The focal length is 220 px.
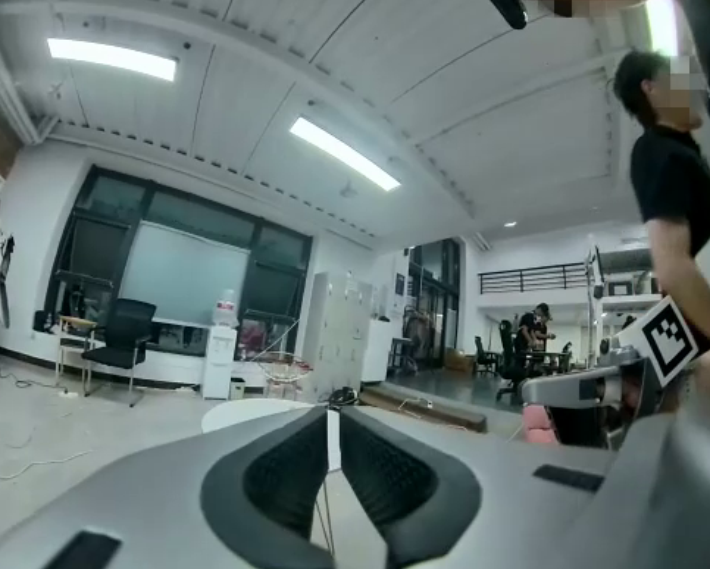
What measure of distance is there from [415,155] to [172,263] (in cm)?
314.6

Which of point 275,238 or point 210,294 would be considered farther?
point 275,238

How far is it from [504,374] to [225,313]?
378.8 centimetres

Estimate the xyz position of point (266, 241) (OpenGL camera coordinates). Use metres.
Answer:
(-1.377, 0.690, -3.321)

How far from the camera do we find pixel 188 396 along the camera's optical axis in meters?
1.898

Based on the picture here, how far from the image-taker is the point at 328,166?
2508 mm

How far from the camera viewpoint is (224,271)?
9.338 feet

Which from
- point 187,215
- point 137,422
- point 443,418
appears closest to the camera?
point 137,422

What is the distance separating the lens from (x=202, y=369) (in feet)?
7.285

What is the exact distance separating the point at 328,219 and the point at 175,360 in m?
3.025

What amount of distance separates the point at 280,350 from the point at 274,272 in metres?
1.236

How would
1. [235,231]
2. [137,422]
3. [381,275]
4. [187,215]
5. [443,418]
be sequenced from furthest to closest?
1. [381,275]
2. [235,231]
3. [187,215]
4. [443,418]
5. [137,422]

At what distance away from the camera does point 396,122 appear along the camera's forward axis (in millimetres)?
1823

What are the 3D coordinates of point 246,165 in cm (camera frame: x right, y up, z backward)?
(-134.7, 154.8, -247.7)

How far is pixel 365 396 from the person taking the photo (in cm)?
298.6

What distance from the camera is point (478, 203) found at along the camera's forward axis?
2.808 meters

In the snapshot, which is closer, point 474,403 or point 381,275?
point 474,403

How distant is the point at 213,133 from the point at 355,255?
9.350 ft

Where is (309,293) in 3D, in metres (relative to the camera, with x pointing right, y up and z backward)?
(-0.714, -0.136, -3.438)

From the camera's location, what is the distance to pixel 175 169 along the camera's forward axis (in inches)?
83.43

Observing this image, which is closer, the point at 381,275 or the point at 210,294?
the point at 210,294

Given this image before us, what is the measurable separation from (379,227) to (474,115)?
2359 mm

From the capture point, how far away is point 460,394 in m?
3.154
